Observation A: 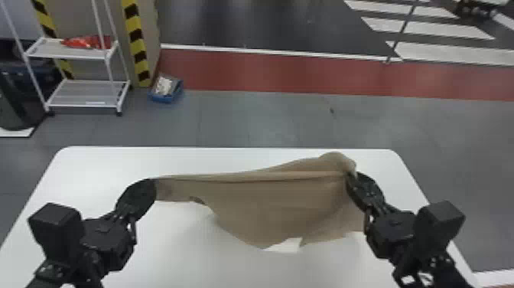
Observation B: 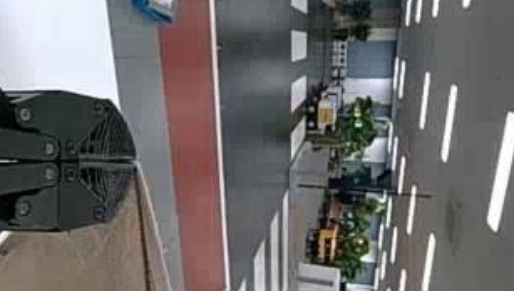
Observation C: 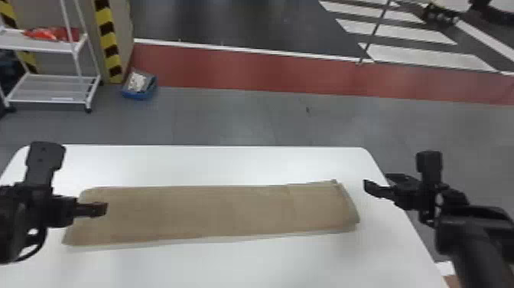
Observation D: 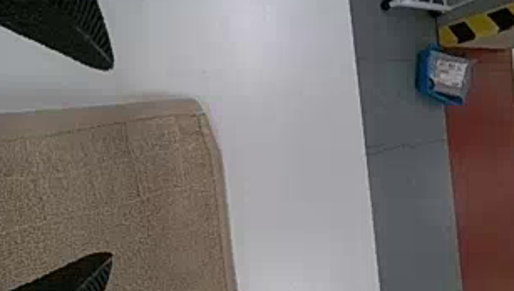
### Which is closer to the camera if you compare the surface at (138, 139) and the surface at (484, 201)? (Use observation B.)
Looking at the surface at (138, 139) and the surface at (484, 201), the camera sits closer to the surface at (138, 139).

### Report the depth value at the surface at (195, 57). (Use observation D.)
The surface at (195, 57) is at a depth of 0.30 m.

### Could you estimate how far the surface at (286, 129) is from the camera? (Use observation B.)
The range from the camera to the surface at (286, 129) is 6.63 m.

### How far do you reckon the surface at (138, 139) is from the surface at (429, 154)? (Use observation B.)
The distance from the surface at (138, 139) to the surface at (429, 154) is 6.66 m.

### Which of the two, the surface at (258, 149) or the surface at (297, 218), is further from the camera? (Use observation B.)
From the camera's viewpoint, the farther of the surface at (258, 149) and the surface at (297, 218) is the surface at (297, 218).

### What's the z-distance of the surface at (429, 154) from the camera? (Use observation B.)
Seen from the camera, the surface at (429, 154) lies at a depth of 7.24 m.

